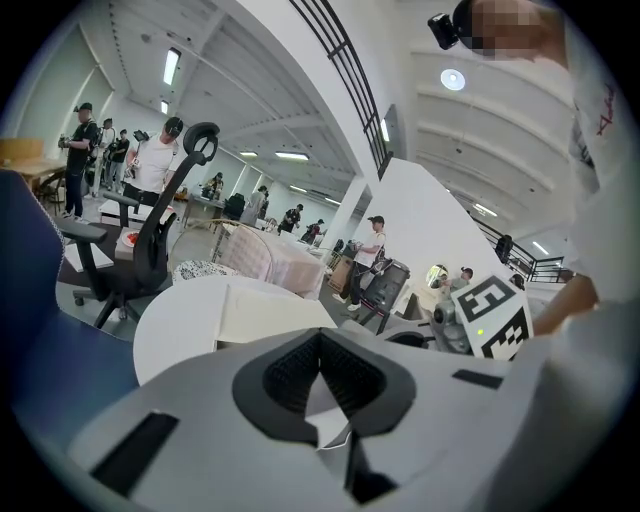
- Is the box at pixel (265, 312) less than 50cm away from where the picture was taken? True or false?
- True
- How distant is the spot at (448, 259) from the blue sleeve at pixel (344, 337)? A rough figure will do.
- Not found
